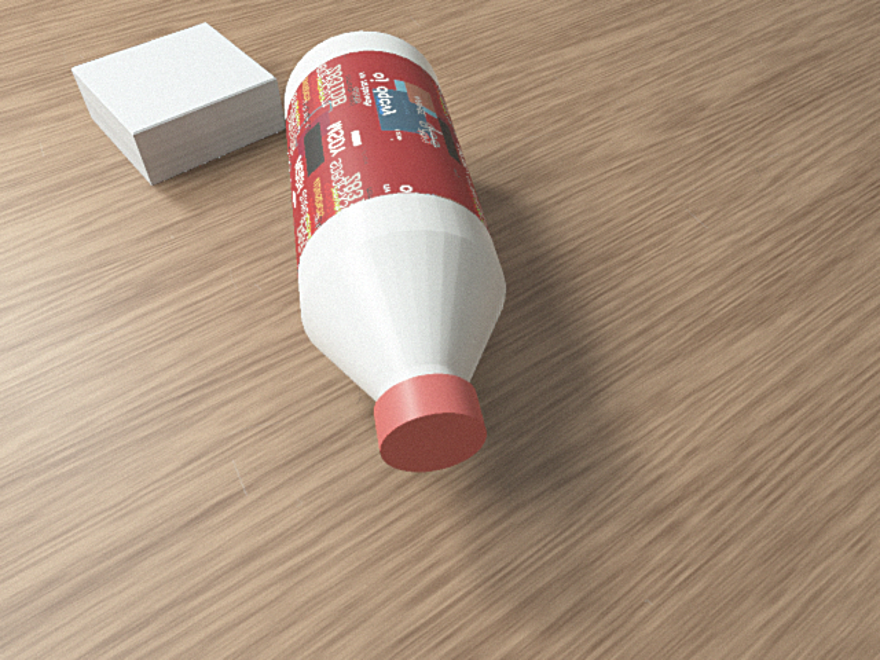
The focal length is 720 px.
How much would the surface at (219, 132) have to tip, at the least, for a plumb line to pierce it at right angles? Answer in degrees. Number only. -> 90
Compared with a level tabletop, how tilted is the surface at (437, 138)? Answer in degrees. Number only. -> 38
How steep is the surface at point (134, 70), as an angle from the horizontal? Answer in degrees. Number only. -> 0
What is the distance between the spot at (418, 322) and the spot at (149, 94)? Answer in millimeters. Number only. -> 200
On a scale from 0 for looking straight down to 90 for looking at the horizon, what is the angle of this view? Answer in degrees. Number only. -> 40
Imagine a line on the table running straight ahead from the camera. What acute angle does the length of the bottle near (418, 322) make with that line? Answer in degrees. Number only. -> 11
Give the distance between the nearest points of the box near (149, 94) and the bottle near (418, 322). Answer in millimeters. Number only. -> 36
